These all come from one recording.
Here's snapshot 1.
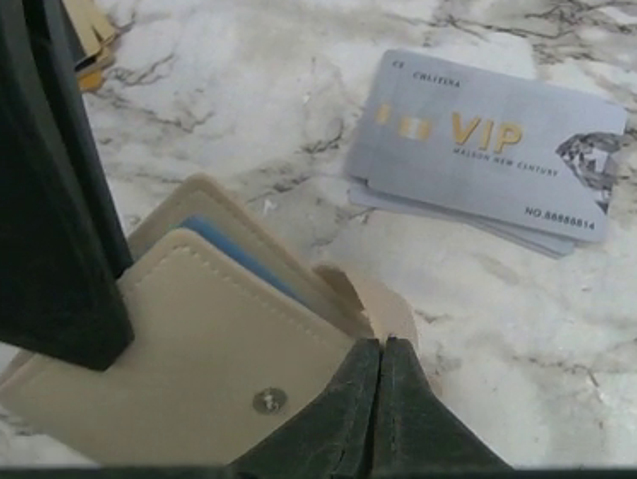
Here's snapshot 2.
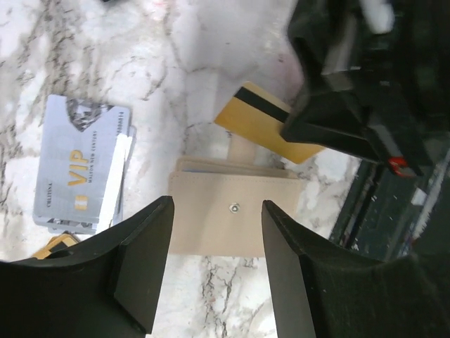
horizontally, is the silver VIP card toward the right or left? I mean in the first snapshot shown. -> Right
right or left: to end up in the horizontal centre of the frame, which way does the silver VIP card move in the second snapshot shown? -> Right
